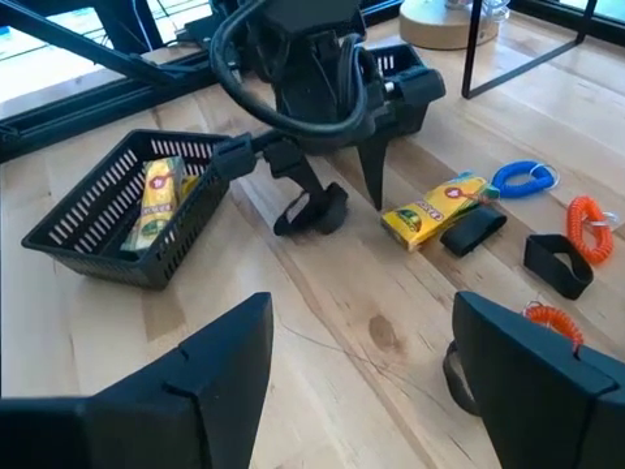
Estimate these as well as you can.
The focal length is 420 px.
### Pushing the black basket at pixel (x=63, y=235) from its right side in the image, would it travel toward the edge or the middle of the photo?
the edge

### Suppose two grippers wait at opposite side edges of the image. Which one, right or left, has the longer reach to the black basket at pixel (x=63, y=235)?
right

